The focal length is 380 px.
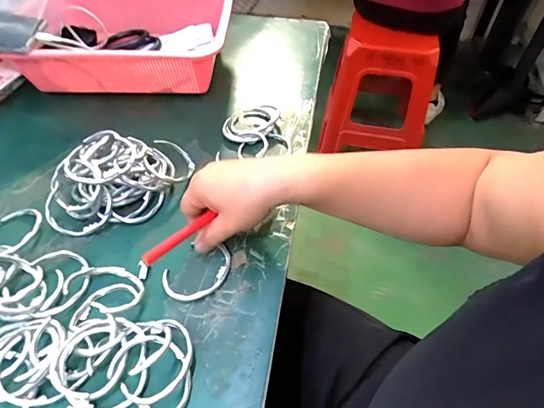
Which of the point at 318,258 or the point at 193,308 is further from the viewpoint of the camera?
the point at 318,258

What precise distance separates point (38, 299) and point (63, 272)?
0.106ft

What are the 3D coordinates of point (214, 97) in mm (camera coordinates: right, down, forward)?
(-83, -156, 557)

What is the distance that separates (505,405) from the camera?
15.4 centimetres

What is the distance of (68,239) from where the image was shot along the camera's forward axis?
39.7 cm

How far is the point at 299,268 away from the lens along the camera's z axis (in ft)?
3.950

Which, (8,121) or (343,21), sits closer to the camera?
(8,121)

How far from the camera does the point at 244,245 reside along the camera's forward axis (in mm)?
385

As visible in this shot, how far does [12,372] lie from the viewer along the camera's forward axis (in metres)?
0.304

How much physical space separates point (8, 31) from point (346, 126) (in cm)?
106.7

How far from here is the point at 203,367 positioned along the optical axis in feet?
1.032

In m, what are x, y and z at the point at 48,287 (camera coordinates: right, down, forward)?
(-0.206, 0.077, 0.359)

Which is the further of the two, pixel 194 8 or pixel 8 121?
pixel 194 8

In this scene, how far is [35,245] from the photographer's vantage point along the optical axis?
394mm

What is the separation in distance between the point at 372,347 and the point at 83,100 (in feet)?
1.655

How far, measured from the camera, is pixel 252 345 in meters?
0.324

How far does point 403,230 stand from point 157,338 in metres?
0.242

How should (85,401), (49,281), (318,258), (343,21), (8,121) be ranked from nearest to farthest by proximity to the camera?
(85,401) → (49,281) → (8,121) → (318,258) → (343,21)

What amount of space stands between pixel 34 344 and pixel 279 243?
0.226m

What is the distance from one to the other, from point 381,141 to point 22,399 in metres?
1.270

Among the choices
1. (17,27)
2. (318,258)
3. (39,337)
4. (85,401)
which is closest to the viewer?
(85,401)

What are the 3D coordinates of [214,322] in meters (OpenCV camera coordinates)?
(-0.050, 0.105, 0.338)

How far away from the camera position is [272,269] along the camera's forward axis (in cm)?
37.0
